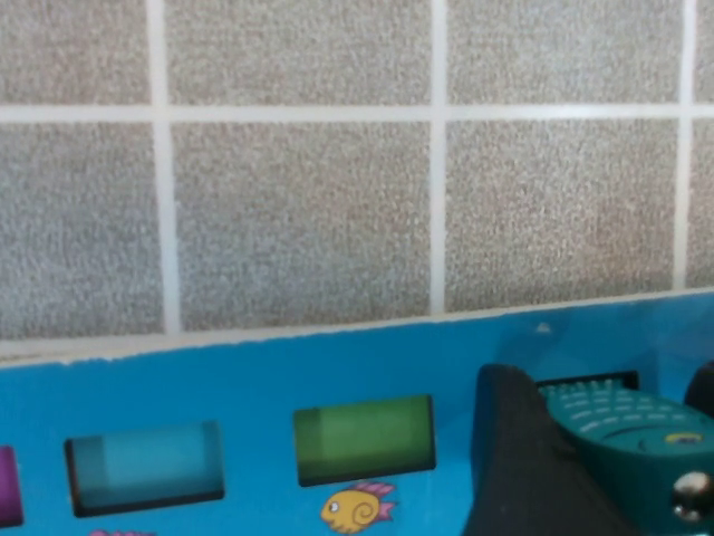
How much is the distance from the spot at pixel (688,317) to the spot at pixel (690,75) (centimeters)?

Close to 4.6 cm.

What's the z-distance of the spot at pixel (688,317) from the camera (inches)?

Maybe 4.9 in.

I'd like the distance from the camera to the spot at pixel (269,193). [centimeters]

It's 12.2 cm away.

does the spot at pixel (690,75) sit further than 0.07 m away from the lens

Yes.

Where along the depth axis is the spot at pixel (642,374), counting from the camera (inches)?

Roughly 4.9 in from the viewpoint.

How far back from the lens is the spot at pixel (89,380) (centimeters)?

It's about 11.1 cm away.

